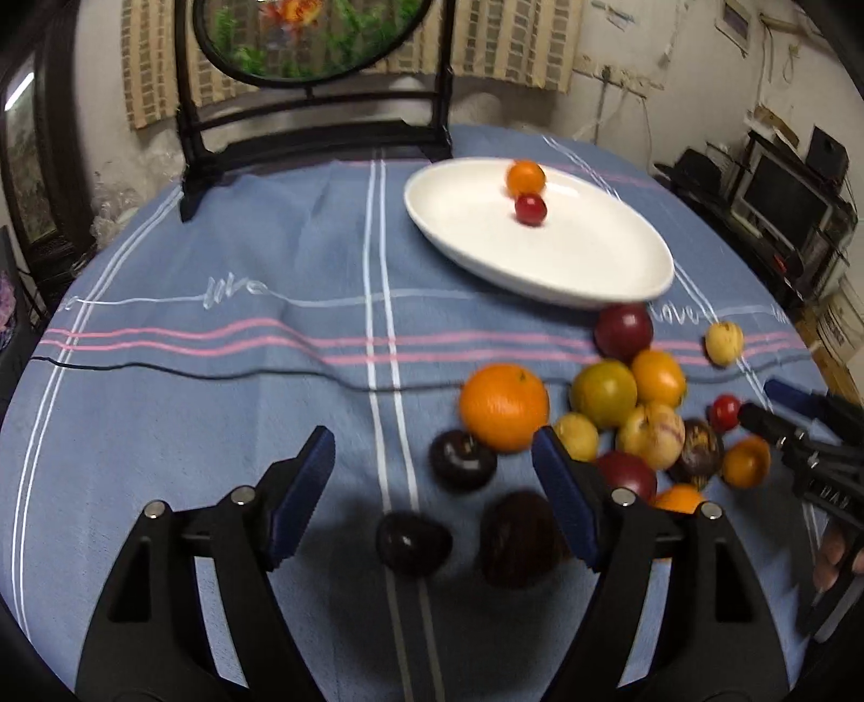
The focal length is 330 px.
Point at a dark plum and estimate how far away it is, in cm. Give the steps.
Position in the image: (462, 459)
Endpoints: (442, 486), (477, 439)
Size in pixels = sqrt((477 - 442)^2 + (486 - 439)^2) = 59 px
True size: about 2.5 cm
Distance = focal length * true size / size in pixels = 330 * 2.5 / 59 = 14.0 cm
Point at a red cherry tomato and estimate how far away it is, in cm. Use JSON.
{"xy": [530, 209], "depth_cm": 27.4}
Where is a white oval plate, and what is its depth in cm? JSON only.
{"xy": [572, 253], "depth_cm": 27.1}
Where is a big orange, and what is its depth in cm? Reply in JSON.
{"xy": [503, 405], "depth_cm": 13.9}
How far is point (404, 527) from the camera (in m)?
0.113
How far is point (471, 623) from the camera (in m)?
0.101
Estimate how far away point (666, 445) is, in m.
0.125
